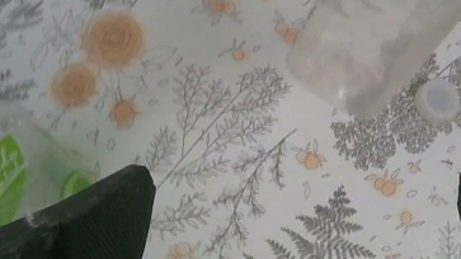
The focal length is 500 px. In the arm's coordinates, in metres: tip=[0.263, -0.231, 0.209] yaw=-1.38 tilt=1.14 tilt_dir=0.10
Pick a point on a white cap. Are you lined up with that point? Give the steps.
White cap: pixel (437, 100)
Going straight down, the gripper lands at: (252, 217)
Offset right in the picture ≈ 0.136 m
Offset up in the picture ≈ 0.087 m
Picture right, in the arm's axes = (cos(yaw), sin(yaw)) = (cos(-1.38), sin(-1.38)) = (0.190, -0.982)
Picture up, in the arm's axes = (-sin(yaw), cos(yaw)) = (0.982, 0.190)
Move = offset right × picture right + offset up × picture up = 0.136 × (0.190, -0.982) + 0.087 × (0.982, 0.190) = (0.111, -0.117) m
Goal = tip + move = (0.263, -0.231) + (0.111, -0.117) = (0.374, -0.348) m
Distance to move = √(0.111² + (-0.117)²) = 0.161 m
Lined up (within 0.02 m)? 0.161 ≥ 0.02, so no
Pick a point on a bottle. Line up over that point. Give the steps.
Bottle: pixel (3, 166)
Going straight down, the gripper lands at: (252, 217)
Offset right in the picture ≈ -0.138 m
Offset up in the picture ≈ 0.022 m
Picture right, in the arm's axes = (cos(yaw), sin(yaw)) = (cos(-1.38), sin(-1.38)) = (0.190, -0.982)
Picture up, in the arm's axes = (-sin(yaw), cos(yaw)) = (0.982, 0.190)
Move = offset right × picture right + offset up × picture up = -0.138 × (0.190, -0.982) + 0.022 × (0.982, 0.190) = (-0.005, 0.140) m
Goal = tip + move = (0.263, -0.231) + (-0.005, 0.140) = (0.258, -0.091) m
Distance to move = √((-0.005)² + 0.140²) = 0.140 m
Lined up to begin with (within 0.02 m)? 0.140 ≥ 0.02, so no
